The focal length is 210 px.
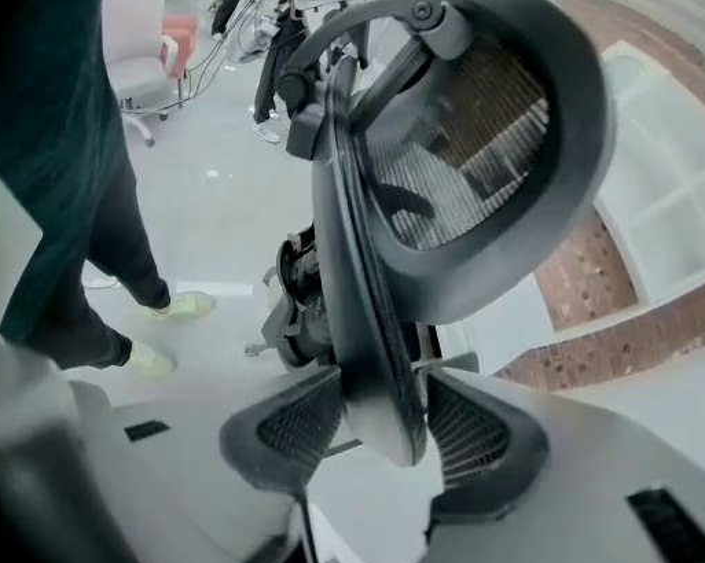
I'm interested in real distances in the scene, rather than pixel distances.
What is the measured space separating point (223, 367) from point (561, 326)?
167.1cm

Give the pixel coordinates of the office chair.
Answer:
(469,157)

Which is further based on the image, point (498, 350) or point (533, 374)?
point (533, 374)

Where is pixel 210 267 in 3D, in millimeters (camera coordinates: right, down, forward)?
(-764, -68, 1033)

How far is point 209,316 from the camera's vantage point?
0.958 metres

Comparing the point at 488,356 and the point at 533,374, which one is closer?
the point at 488,356

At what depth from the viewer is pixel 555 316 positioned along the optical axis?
0.747 meters

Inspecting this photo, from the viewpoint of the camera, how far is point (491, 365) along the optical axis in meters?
0.545

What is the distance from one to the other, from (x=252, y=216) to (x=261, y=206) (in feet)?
0.308

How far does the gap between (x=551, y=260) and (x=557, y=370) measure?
1.916 ft

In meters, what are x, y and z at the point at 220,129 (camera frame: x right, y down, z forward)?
(-1.105, -1.175, 1.311)

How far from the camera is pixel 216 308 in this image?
3.237ft

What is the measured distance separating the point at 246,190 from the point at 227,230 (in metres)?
0.321

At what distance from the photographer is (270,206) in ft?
4.171

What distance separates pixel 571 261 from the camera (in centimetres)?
67.7

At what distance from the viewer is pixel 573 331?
0.564 meters

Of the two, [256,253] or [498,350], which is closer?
[498,350]

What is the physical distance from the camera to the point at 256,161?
134.3 centimetres

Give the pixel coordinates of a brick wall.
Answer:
(586, 267)
